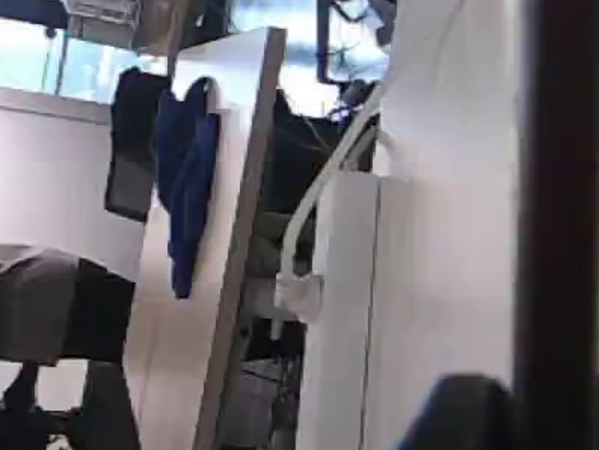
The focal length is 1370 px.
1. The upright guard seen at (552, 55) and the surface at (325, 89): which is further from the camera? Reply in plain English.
Of the two, the upright guard seen at (552, 55) and the surface at (325, 89), the farther is the surface at (325, 89).
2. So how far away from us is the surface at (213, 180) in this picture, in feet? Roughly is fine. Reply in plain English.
Seen from the camera, the surface at (213, 180) lies at a depth of 7 feet.
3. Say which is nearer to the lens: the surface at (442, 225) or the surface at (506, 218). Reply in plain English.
Of the surface at (442, 225) and the surface at (506, 218), the one in front from the camera's view is the surface at (506, 218).
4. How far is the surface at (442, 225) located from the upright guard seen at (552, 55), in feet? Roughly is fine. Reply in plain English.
A string stretched from the surface at (442, 225) to the upright guard seen at (552, 55) would measure 2 feet.
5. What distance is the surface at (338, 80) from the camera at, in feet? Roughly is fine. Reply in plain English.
The camera's distance to the surface at (338, 80) comes out to 12 feet.
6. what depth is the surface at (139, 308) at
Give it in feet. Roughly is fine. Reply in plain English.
From where the picture was taken, the surface at (139, 308) is about 10 feet away.
